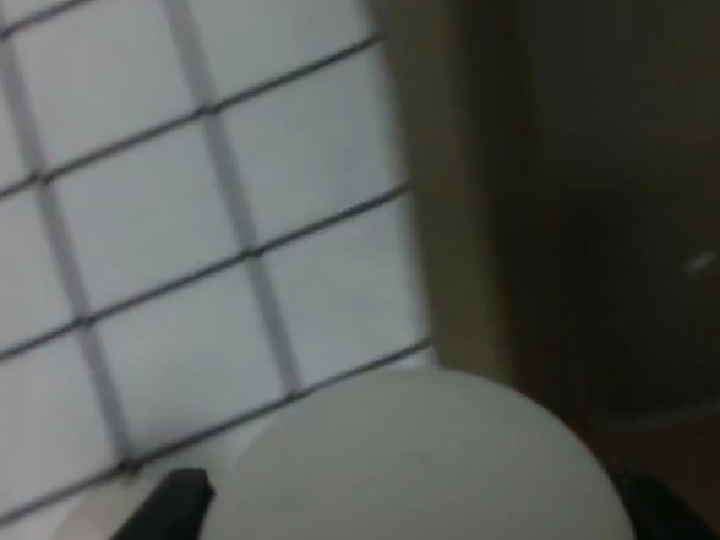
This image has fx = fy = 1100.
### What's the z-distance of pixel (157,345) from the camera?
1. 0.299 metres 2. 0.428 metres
1.

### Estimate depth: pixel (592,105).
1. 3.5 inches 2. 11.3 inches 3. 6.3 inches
2.

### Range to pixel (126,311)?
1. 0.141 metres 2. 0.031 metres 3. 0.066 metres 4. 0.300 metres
4.

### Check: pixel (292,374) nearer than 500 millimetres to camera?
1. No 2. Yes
2.

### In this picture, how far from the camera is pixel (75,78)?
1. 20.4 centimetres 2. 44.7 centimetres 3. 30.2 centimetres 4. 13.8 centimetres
3.

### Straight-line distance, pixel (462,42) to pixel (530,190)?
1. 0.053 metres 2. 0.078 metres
2.

